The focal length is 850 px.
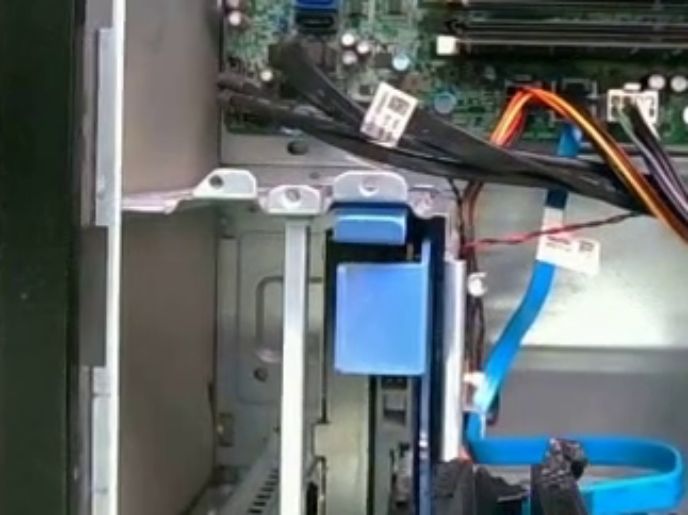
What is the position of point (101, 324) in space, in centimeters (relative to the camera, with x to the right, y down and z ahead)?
(-5.4, 1.5, 19.9)

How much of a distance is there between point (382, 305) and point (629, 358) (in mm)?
187

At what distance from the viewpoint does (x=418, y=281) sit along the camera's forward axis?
0.200 meters

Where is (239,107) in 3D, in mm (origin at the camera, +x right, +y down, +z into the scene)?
(-36, -53, 298)

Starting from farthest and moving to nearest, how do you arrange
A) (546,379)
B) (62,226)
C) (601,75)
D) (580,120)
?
(546,379)
(601,75)
(580,120)
(62,226)

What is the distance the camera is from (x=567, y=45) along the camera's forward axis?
29.6 cm

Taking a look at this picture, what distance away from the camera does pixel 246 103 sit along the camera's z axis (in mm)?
295

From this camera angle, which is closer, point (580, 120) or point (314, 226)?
point (314, 226)

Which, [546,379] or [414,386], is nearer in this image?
[414,386]

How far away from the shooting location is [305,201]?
19.9 cm

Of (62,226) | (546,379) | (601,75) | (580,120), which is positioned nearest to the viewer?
(62,226)

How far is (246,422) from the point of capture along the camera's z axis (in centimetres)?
37.0

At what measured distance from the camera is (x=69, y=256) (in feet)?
0.631

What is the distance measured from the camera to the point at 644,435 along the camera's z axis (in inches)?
13.85

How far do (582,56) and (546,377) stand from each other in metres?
0.135

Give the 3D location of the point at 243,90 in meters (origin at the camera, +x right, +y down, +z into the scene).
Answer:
(-0.036, -0.060, 0.307)

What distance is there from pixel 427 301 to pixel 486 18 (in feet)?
0.521

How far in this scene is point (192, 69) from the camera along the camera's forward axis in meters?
0.308

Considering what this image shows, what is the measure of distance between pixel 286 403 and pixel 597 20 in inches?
7.81

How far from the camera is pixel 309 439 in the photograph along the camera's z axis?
214 millimetres

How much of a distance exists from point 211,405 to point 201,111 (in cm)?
12.1

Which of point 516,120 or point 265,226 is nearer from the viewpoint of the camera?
point 516,120

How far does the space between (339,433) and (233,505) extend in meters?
0.126
